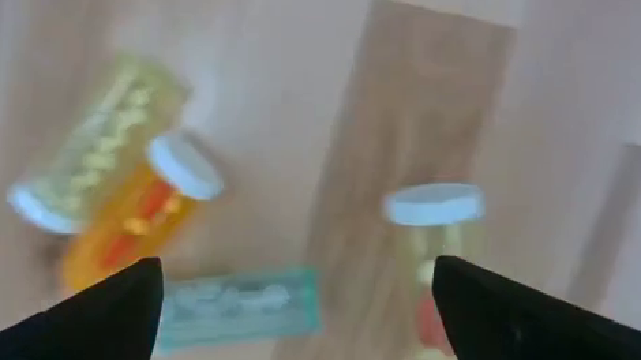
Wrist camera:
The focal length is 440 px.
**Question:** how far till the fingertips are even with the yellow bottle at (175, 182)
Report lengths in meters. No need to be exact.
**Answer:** roughly 0.03 meters

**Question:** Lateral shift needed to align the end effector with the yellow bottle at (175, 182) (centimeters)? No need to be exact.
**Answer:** left by 4 centimeters

